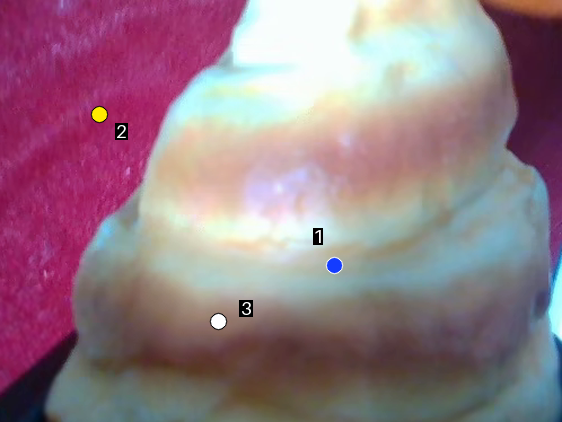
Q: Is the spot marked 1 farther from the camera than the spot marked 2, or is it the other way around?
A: The spot marked 2
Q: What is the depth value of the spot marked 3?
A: 75 millimeters
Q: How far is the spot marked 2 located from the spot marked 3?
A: 170 millimeters
